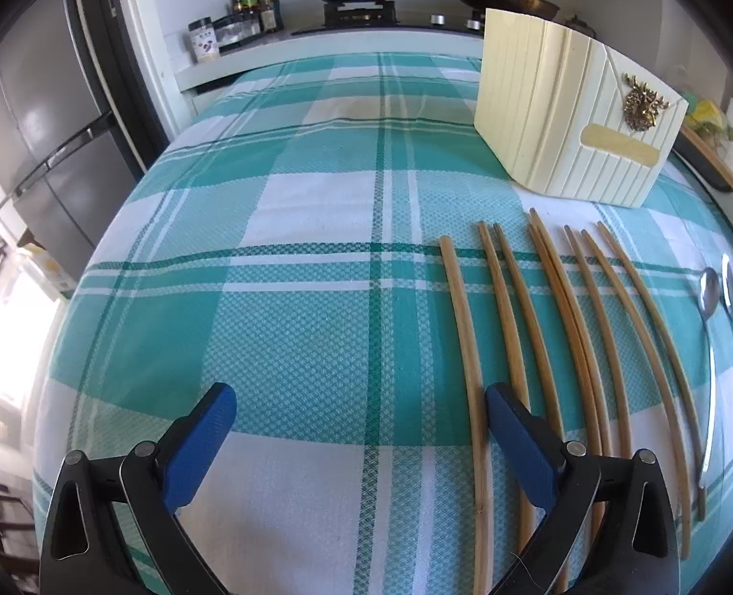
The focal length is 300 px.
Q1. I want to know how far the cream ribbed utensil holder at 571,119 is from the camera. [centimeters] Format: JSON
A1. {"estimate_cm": 12.4}

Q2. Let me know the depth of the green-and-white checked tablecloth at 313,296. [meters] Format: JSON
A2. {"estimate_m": 0.140}

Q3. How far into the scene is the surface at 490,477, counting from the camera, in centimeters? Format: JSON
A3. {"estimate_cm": 9.1}

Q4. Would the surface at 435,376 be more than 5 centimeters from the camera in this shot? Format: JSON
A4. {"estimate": true}

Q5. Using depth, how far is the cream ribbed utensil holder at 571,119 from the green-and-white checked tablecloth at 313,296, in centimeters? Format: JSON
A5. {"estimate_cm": 18.8}

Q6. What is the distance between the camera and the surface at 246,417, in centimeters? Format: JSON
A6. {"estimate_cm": 10.9}

